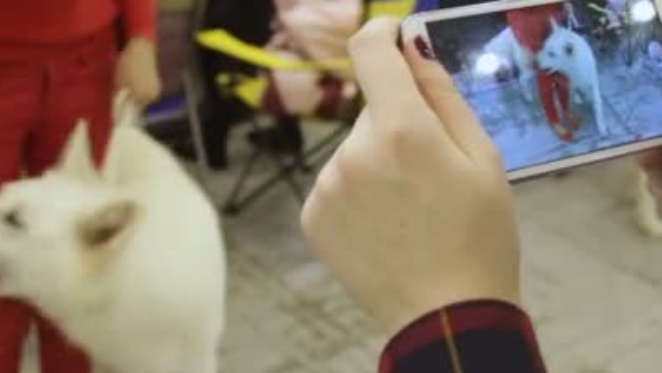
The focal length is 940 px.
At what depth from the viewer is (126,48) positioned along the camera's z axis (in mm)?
1474

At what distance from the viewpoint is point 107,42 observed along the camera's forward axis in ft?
4.80

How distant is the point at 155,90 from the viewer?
1497mm

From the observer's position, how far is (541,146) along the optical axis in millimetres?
730

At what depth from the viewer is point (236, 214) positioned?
8.67ft

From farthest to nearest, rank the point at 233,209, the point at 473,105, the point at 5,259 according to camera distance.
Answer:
the point at 233,209 > the point at 5,259 > the point at 473,105

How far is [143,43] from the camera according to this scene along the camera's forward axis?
1.47 m

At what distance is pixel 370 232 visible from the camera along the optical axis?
0.56 metres

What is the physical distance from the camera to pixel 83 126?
1418 mm

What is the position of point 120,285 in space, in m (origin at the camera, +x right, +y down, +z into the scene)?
(-0.34, 0.16, 1.49)

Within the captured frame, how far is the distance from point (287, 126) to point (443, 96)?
2.26 metres

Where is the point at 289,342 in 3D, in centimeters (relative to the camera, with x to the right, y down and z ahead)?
(-9, 35, 214)

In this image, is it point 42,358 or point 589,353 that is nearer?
point 42,358

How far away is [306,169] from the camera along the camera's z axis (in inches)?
111

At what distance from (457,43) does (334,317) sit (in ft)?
5.16

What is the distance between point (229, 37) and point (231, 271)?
0.60m

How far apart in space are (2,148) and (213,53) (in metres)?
1.36

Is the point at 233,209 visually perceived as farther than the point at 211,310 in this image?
Yes

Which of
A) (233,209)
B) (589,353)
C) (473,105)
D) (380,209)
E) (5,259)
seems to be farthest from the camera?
(233,209)

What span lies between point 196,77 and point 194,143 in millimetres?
200

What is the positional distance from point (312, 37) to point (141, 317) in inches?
43.1

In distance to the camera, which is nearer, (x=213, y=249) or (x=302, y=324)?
(x=213, y=249)

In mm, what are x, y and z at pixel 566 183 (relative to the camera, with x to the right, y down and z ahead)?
(722, -11, 2925)
